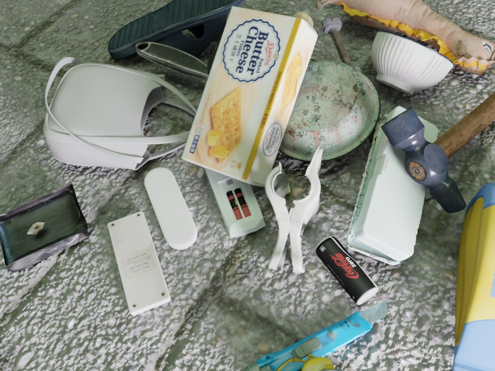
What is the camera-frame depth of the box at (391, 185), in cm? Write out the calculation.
Edge pixels: (382, 123), (351, 249)
Physical size across the view ≈ 15.6 cm
Size in the image = √((382 − 351)² + (249 − 123)²) = 130 px
Focal length ≈ 470 px
Depth = focal length × physical size ÷ size in the image = 470 × 15.6 ÷ 130 = 56.4 cm
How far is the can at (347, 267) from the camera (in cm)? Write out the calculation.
Edge pixels: (322, 240), (369, 299)
Physical size across the view ≈ 8.8 cm
Size in the image = √((369 − 322)² + (299 − 240)²) = 75 px
Depth = focal length × physical size ÷ size in the image = 470 × 8.8 ÷ 75 = 55.1 cm
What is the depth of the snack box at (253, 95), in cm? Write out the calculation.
Edge pixels: (278, 14), (224, 175)
Physical size across the view ≈ 21.7 cm
Size in the image = √((278 − 224)² + (175 − 14)²) = 170 px
Depth = focal length × physical size ÷ size in the image = 470 × 21.7 ÷ 170 = 60.0 cm
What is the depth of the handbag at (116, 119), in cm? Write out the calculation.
Edge pixels: (46, 113), (195, 113)
Physical size across the view ≈ 22.4 cm
Size in the image = 195 − 46 = 149 px
Depth = focal length × physical size ÷ size in the image = 470 × 22.4 ÷ 149 = 70.7 cm
